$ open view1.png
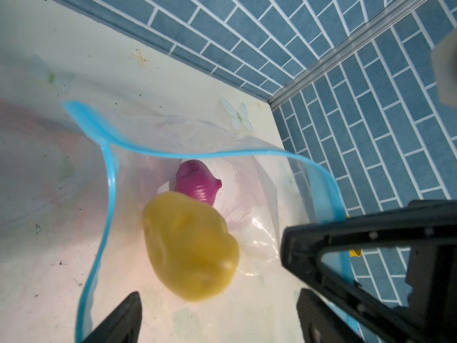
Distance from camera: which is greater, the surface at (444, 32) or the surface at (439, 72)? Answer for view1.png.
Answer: surface at (444, 32)
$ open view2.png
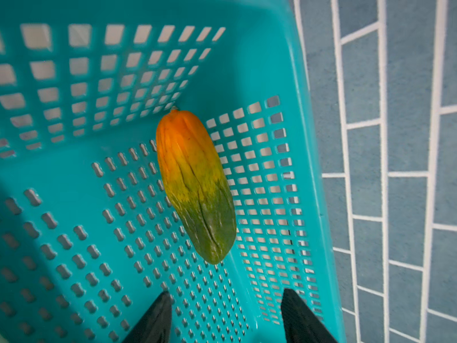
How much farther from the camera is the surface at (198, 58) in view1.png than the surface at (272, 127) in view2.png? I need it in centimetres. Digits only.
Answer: 32.2
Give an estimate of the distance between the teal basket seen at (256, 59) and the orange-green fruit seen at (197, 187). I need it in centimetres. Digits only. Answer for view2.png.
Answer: 9.0
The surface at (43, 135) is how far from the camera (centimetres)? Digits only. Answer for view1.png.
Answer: 19.9
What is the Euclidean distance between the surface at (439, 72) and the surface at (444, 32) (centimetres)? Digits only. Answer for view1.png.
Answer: 60.3
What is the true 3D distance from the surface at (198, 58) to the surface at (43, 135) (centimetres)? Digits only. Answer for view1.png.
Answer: 36.2
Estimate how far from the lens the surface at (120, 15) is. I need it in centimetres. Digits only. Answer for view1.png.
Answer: 33.7
